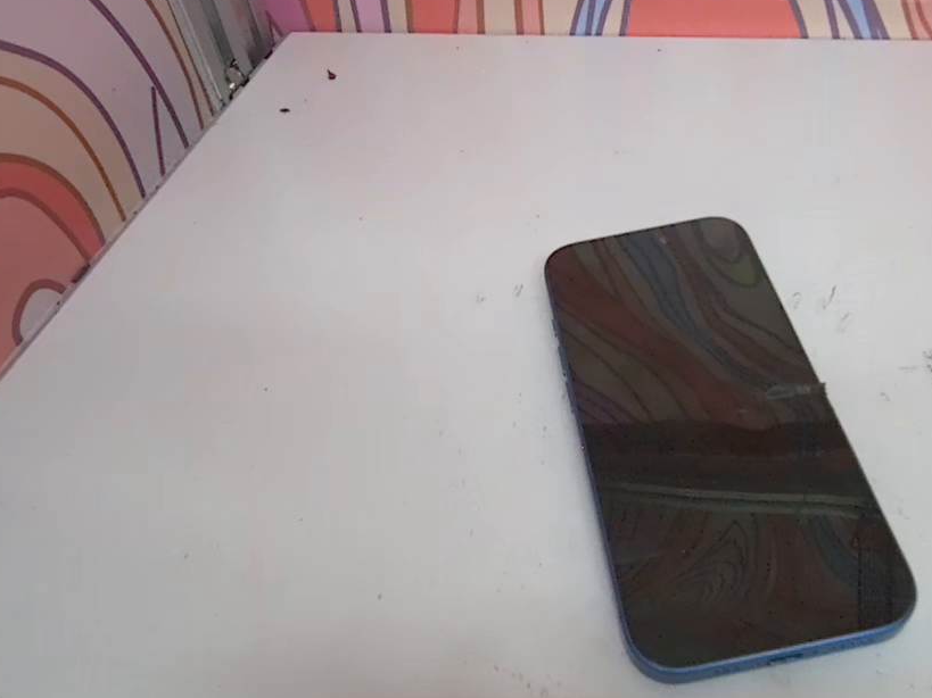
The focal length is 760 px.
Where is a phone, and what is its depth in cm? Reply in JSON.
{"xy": [757, 563], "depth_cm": 18.9}
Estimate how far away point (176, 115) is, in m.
0.433
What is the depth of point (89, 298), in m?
0.289
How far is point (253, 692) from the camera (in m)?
0.188
